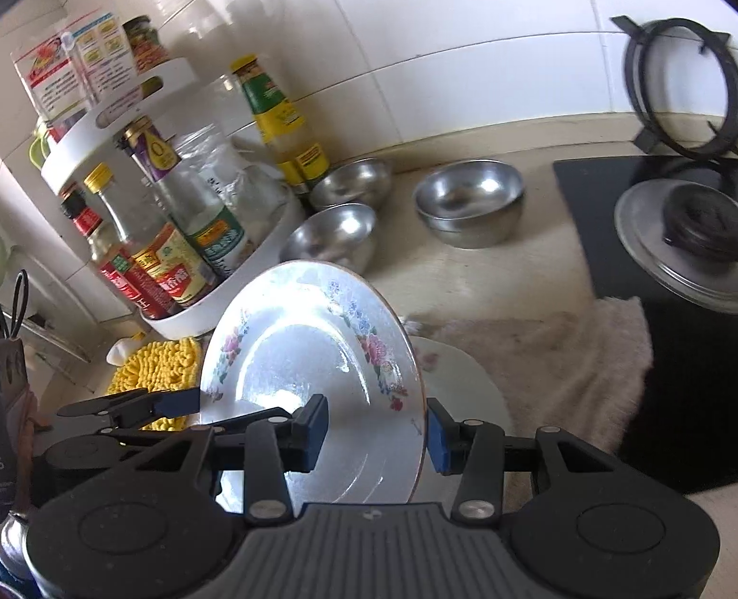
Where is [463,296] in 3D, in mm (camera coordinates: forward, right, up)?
(313, 85, 3)

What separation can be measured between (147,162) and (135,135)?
0.04m

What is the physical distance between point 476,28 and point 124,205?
0.47 m

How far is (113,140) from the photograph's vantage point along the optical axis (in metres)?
0.28

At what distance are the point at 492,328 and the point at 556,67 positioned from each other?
14.63 inches

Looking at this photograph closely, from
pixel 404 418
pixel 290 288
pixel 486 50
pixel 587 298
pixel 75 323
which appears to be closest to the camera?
pixel 404 418

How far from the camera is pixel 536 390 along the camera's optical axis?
0.725 ft

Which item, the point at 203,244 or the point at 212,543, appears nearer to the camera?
the point at 212,543

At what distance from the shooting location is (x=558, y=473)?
0.202 feet

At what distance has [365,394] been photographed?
147 mm

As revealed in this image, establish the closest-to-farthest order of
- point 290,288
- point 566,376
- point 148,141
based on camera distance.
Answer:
point 290,288 → point 566,376 → point 148,141

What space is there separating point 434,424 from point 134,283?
0.41 meters

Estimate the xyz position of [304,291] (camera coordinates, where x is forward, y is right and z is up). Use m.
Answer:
(0.174, -0.032, 0.004)

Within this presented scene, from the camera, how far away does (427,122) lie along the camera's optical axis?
1.528 ft

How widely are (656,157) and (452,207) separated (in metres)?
0.30

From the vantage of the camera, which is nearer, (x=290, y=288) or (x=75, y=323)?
(x=290, y=288)

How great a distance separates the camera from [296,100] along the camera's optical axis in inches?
18.68

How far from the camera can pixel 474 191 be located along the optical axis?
0.35 metres

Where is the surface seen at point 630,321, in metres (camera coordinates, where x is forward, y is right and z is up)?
(0.212, 0.195, -0.014)

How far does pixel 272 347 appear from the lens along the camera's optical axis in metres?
0.19

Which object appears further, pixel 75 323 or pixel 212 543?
pixel 75 323

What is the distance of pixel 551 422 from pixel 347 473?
0.461 ft

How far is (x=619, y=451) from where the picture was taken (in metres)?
0.17
